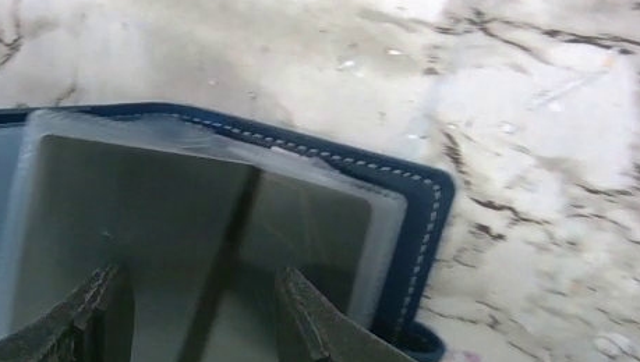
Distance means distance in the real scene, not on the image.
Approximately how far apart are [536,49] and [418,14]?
26 millimetres

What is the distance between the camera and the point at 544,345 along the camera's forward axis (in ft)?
0.516

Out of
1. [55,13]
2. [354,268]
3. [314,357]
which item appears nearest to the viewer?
[314,357]

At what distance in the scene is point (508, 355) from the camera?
0.160 meters

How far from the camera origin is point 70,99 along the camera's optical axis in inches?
6.92

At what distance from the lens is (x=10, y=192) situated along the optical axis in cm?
12.2

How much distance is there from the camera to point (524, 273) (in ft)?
0.505

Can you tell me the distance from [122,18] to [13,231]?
0.071 m

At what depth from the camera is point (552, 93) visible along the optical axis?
14.3 centimetres

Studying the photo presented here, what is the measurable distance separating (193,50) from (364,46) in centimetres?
4.6

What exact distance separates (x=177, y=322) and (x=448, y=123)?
0.273ft

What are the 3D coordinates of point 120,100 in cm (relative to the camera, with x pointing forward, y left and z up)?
(17.1, 5.8, 2.4)

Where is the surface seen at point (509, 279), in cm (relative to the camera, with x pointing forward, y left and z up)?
(15.5, -4.5, -2.4)

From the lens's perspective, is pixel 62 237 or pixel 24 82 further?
pixel 24 82

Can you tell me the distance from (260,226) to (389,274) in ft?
0.121

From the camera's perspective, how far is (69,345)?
0.090 metres

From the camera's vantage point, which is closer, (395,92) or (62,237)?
(62,237)

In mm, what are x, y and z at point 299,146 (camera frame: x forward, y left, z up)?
(159, 6, 9)

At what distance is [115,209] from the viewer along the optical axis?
0.436 ft

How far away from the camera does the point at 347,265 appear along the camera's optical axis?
5.86 inches

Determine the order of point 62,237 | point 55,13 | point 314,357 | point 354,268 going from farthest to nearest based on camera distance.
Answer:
point 55,13 → point 354,268 → point 62,237 → point 314,357

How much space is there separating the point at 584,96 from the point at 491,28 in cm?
2.5

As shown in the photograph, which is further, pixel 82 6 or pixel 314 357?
pixel 82 6
